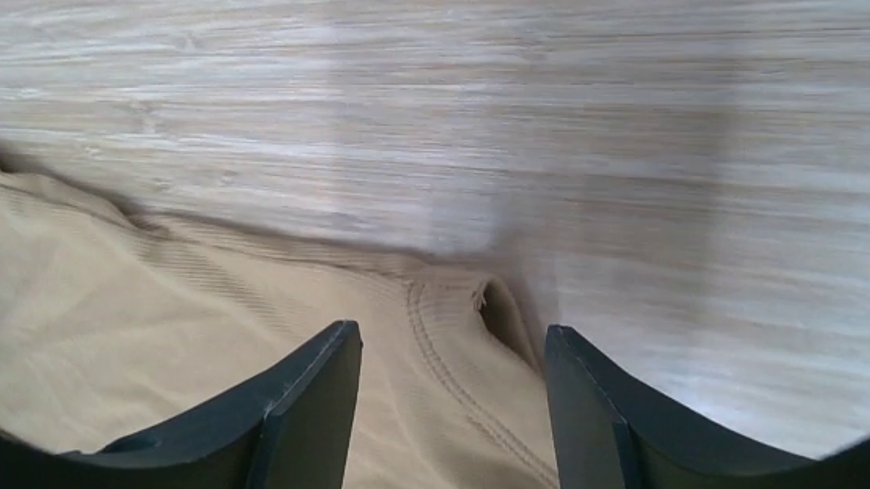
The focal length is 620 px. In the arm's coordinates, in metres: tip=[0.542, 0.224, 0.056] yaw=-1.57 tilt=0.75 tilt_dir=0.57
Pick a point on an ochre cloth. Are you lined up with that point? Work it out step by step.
Ochre cloth: at (103, 321)
Spot straight below the gripper: (490, 303)
Offset right in the image ≈ -0.187 m
Offset up in the image ≈ -0.042 m
Image right, in the arm's axes = (cos(yaw), sin(yaw)) = (cos(-1.57), sin(-1.57)) = (0.001, -1.000)
Image up, in the arm's axes = (-sin(yaw), cos(yaw)) = (1.000, 0.001)
Move = offset right × image right + offset up × image up = -0.187 × (0.001, -1.000) + (-0.042) × (1.000, 0.001) = (-0.042, 0.187) m
Target = tip + move = (0.542, 0.224) + (-0.042, 0.187) = (0.500, 0.411) m
Distance to move = √((-0.042)² + 0.187²) = 0.192 m
Lined up (within 0.02 m)? 0.192 ≥ 0.02, so no
